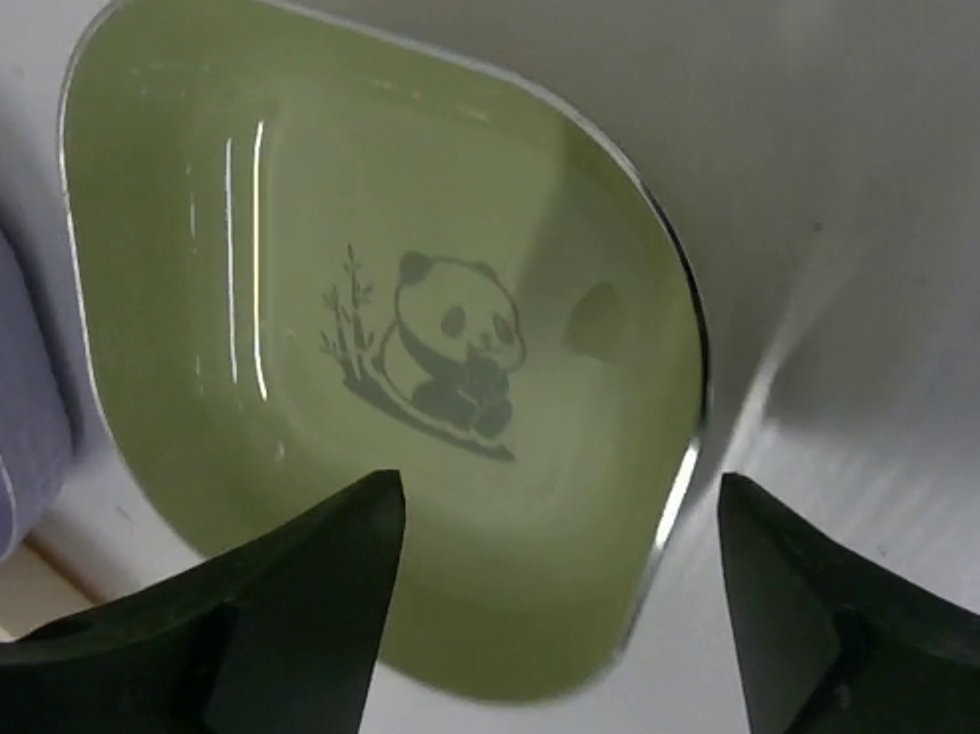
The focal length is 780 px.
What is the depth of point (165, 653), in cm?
6.6
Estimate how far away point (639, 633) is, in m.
0.197
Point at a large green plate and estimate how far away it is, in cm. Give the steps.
Pixel: (364, 253)
Endpoints: (77, 247), (691, 452)
Span in the image = √((691 − 77)² + (452 − 247)²) = 647 px
True span ≈ 14.2 cm
Depth = focal length × true span ÷ span in the image = 780 × 14.2 ÷ 647 = 17.1 cm
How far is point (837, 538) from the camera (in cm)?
16.3
